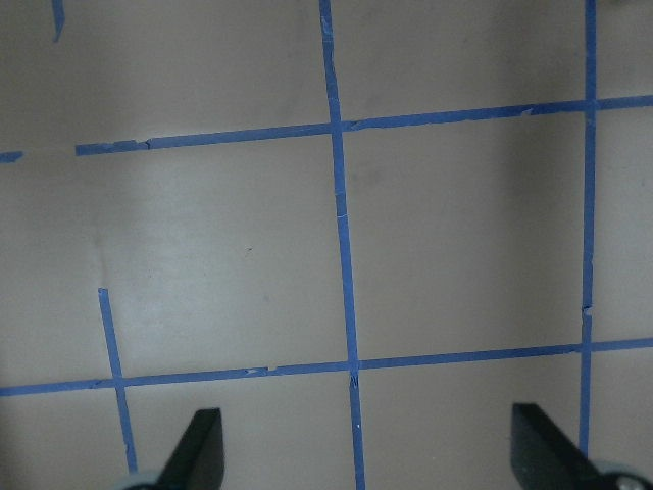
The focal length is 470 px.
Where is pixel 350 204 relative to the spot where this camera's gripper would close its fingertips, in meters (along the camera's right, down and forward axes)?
(0.009, -0.097, 0.297)

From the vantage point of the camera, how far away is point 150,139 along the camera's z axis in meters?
0.45

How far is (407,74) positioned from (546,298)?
10.15 inches

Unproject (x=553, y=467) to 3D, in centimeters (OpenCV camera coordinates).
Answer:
(5.5, 5.5, 11.6)

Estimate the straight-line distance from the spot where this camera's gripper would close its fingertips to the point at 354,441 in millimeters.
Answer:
376

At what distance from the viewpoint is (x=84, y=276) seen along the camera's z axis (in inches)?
18.62

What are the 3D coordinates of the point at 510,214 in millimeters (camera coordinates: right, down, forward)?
(175, -29, 458)

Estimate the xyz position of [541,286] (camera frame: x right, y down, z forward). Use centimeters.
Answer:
(21.1, 4.1, 47.1)

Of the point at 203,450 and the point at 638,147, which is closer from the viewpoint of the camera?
the point at 203,450

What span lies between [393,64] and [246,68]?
0.13 meters

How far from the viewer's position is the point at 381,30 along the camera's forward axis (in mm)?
428

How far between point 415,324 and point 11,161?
424 mm

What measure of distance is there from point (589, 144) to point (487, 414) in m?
0.29

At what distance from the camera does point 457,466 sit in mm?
508

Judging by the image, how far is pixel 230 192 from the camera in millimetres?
456

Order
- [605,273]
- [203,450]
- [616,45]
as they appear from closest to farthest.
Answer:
[203,450] → [616,45] → [605,273]

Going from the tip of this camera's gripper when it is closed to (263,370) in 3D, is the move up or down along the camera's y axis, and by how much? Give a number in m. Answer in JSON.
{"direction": "down", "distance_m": 0.071}

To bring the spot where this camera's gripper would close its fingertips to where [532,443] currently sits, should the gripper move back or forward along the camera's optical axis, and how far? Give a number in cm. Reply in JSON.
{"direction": "back", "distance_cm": 3.1}

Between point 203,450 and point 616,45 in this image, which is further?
point 616,45

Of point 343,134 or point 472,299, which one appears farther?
point 472,299

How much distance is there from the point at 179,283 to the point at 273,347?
0.12m

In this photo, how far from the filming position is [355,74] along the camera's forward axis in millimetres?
435

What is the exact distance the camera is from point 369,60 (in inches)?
17.04

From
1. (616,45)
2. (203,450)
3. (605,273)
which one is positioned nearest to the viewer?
(203,450)

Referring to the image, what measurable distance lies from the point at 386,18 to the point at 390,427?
0.40m

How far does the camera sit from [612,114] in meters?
0.44

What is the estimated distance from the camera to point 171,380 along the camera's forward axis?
1.617ft
